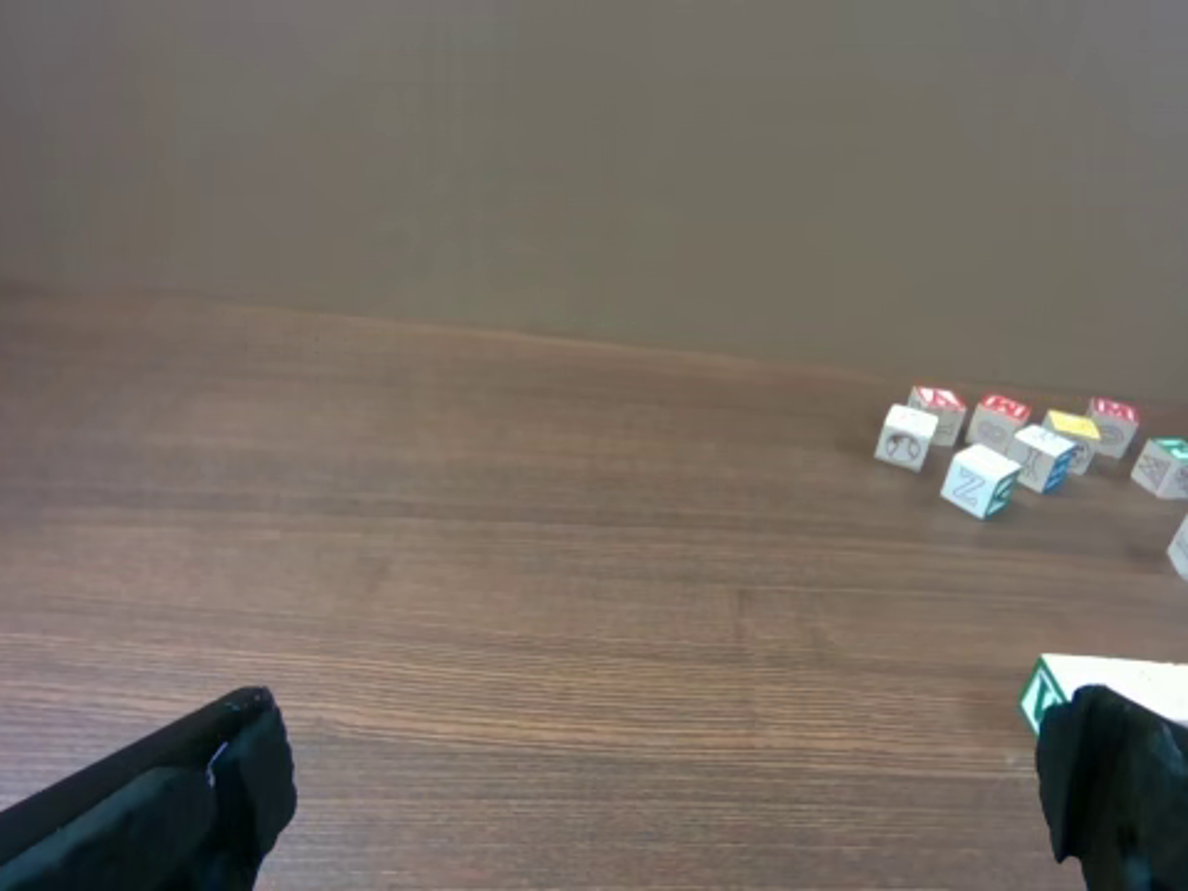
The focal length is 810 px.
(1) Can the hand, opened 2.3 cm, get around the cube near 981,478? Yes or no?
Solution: no
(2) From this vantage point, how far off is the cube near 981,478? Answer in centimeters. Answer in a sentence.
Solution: The camera is separated from the cube near 981,478 by 46.9 cm.
